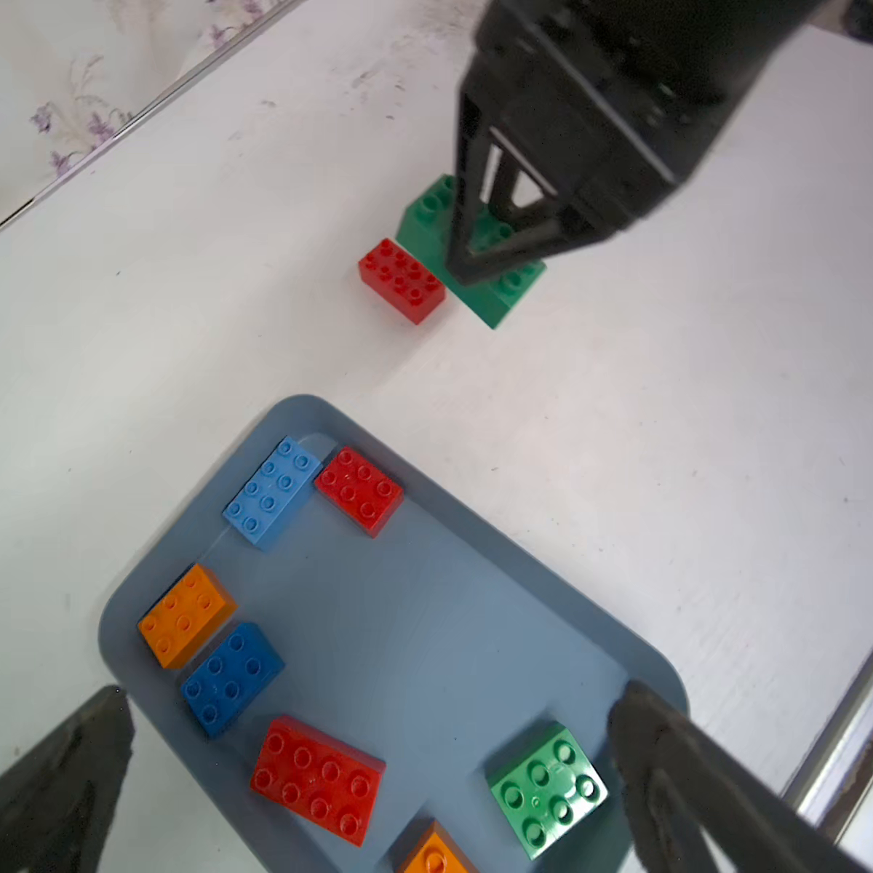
Q1. A tool is carried from the orange brick at (186, 615) straight over to the small green brick at (548, 789). Does it head left or right in the picture?
A1. right

Q2. To move the orange brick at (186, 615) toward the frame edge it is already nearest, should the wrist yaw right or left?
A2. right

Q3. To slide the small green brick at (548, 789) toward the light blue brick at (271, 491), which way do I push it, right or left, from the camera's view?
A3. left

Q4. If this photo were rotated 360 degrees, which side would the light blue brick at (271, 491) be on, left or right?
A4. left

